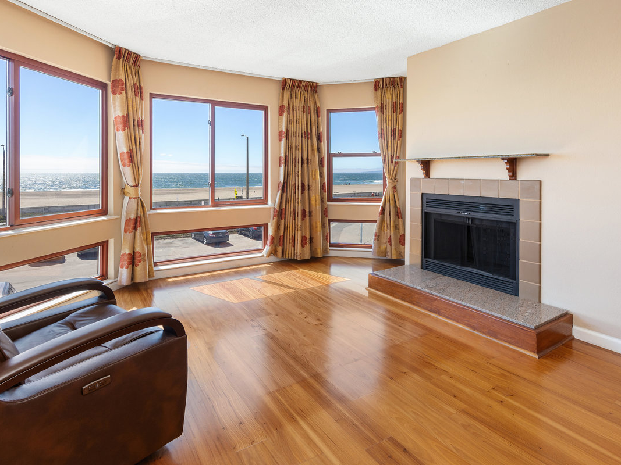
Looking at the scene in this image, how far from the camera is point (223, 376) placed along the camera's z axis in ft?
7.50

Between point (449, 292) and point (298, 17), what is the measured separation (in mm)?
2767

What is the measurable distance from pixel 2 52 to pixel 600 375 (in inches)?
192

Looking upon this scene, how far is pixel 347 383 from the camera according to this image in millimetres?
2212

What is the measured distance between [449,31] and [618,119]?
1615 mm

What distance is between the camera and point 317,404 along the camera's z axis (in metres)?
2.01

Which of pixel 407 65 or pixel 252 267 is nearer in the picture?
pixel 407 65

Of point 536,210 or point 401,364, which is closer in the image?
point 401,364

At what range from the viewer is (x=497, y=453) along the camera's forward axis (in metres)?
1.66

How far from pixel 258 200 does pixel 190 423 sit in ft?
12.3

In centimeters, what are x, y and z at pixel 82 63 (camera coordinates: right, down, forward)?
(-223, -166, 351)

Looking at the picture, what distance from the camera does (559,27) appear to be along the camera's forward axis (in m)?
2.88

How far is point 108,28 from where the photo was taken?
3337 mm

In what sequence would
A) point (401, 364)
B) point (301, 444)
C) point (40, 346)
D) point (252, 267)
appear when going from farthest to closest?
point (252, 267)
point (401, 364)
point (301, 444)
point (40, 346)

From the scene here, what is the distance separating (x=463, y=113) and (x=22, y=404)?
389 cm

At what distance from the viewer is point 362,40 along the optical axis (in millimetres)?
3699

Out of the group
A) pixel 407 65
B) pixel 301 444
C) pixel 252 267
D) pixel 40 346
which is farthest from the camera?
pixel 252 267

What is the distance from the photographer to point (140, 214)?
162 inches

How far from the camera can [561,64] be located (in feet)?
9.45

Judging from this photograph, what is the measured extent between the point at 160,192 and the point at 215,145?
0.98m

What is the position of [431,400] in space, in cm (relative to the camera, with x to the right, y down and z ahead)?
(67, 93, 205)

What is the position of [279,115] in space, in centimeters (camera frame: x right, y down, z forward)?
(-44, -165, 513)

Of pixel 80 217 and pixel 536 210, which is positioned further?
pixel 80 217
